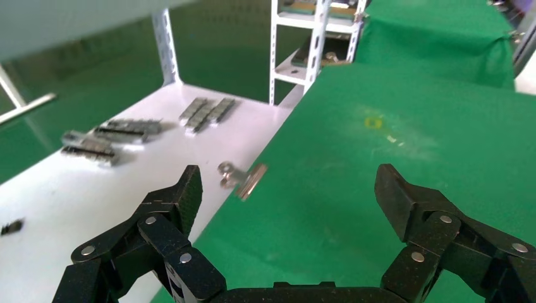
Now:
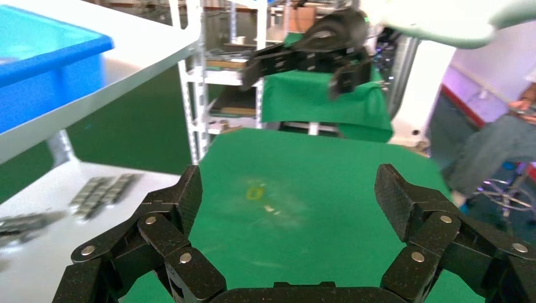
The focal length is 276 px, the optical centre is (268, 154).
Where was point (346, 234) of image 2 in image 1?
[488, 176]
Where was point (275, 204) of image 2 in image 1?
[398, 136]
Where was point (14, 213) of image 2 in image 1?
[135, 117]
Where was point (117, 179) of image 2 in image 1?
[219, 102]
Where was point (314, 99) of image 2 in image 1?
[418, 50]
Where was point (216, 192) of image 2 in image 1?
[331, 116]
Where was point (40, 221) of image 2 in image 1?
[156, 128]
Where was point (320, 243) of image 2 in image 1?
[457, 180]
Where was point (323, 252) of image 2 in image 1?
[461, 189]
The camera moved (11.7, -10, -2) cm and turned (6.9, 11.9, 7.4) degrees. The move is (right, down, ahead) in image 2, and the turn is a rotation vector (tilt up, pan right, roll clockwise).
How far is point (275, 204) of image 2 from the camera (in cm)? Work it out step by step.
Same point in image 1: (398, 136)
Lens distortion: small
With the camera's turn undone = (398, 136) rotated by (-6.9, -11.9, -7.4) degrees = (332, 158)
Disparity in x = 332 - 275 = 57 px
Pixels from centre = 332 - 268 = 64 px
Depth = (focal length · move right - pixels from centre · move ahead) / disparity = (276 · 11.7 - 64 · (-2)) / 57 = (3229.2 - (-128)) / 57 = 3357.2 / 57 = 58.9 cm
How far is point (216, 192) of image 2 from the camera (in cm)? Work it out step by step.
Same point in image 1: (331, 116)
Lens distortion: small
With the camera's turn undone = (331, 116) rotated by (-6.9, -11.9, -7.4) degrees = (269, 146)
Disparity in x = 269 - 216 = 53 px
Pixels from centre = 269 - 268 = 1 px
Depth = (focal length · move right - pixels from centre · move ahead) / disparity = (276 · 11.7 - 1 · (-2)) / 53 = (3229.2 - (-2)) / 53 = 3231.2 / 53 = 61.0 cm
